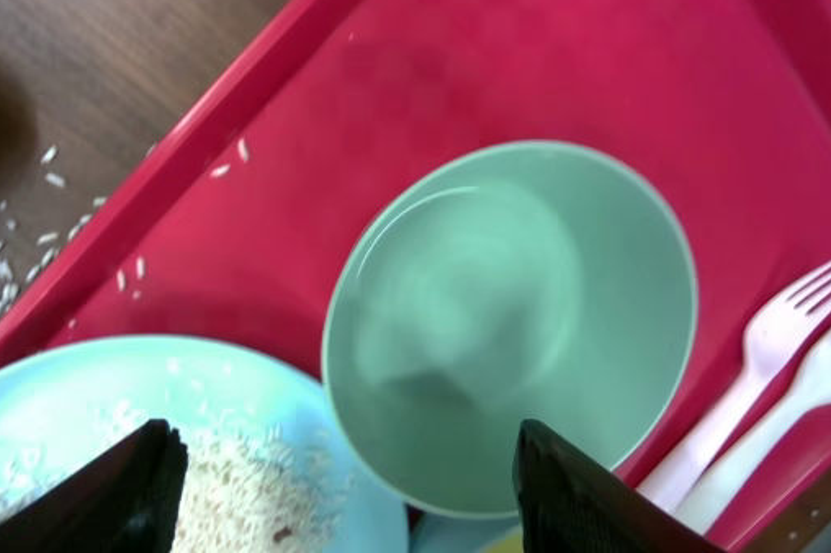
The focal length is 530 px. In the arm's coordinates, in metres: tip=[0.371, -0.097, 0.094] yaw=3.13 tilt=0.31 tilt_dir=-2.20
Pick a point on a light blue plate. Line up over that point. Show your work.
Light blue plate: pixel (44, 406)
Where the gripper would land: (295, 295)
Error right in the picture: about -0.086 m
Error up in the picture: about -0.035 m
Picture right, in the arm's axes = (cos(yaw), sin(yaw)) = (cos(3.13), sin(3.13)) = (-1.000, 0.012)
Picture up, in the arm's axes = (-sin(yaw), cos(yaw)) = (-0.012, -1.000)
Move = error right * picture right + error up * picture up = -0.086 * (-1.000, 0.012) + (-0.035) * (-0.012, -1.000) = (0.086, 0.034) m
Target = tip + move = (0.371, -0.097) + (0.086, 0.034) = (0.457, -0.063) m
Length of the move = sqrt(0.086^2 + 0.034^2) = 0.092 m
Lined up already (within 0.02 m)? 0.092 >= 0.02, so no
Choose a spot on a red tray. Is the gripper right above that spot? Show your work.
Red tray: pixel (681, 64)
Where the gripper would land: (295, 295)
Error right in the picture: about 0.146 m
Error up in the picture: about 0.086 m
Picture right, in the arm's axes = (cos(yaw), sin(yaw)) = (cos(3.13), sin(3.13)) = (-1.000, 0.012)
Picture up, in the arm's axes = (-sin(yaw), cos(yaw)) = (-0.012, -1.000)
Move = error right * picture right + error up * picture up = 0.146 * (-1.000, 0.012) + 0.086 * (-0.012, -1.000) = (-0.147, -0.084) m
Target = tip + move = (0.371, -0.097) + (-0.147, -0.084) = (0.224, -0.181) m
Length of the move = sqrt((-0.147)^2 + (-0.084)^2) = 0.169 m
Lined up (within 0.02 m)? 0.169 >= 0.02, so no
